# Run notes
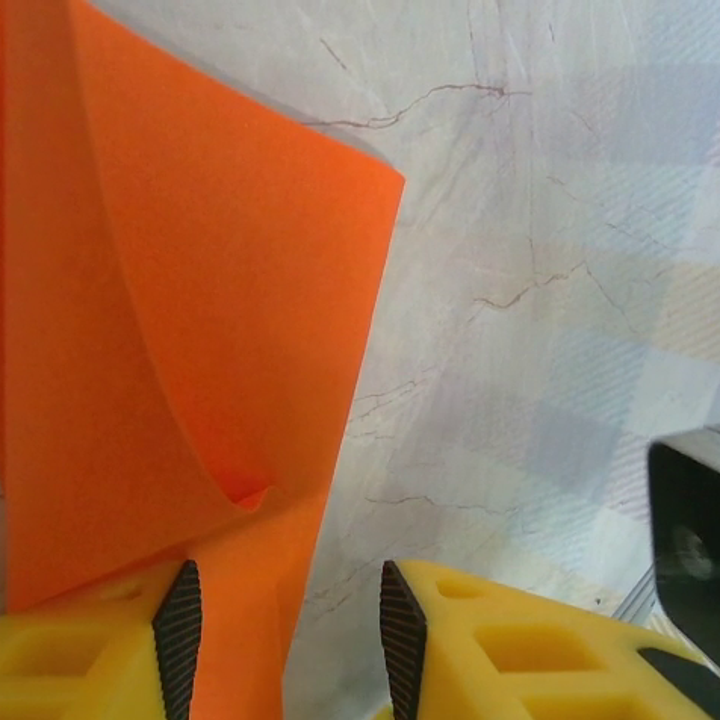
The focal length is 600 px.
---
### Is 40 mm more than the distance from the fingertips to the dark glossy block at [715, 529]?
No.

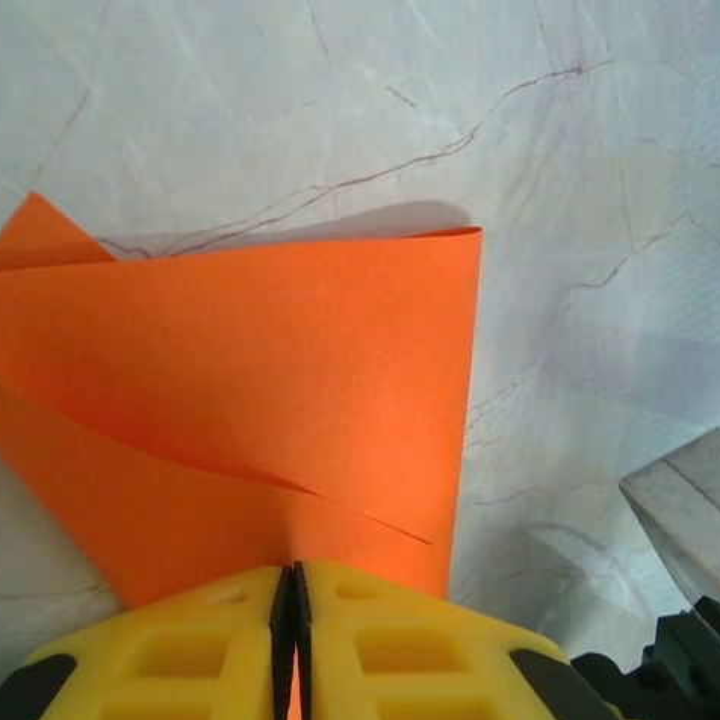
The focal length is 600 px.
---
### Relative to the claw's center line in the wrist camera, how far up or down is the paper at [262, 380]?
36 mm up.

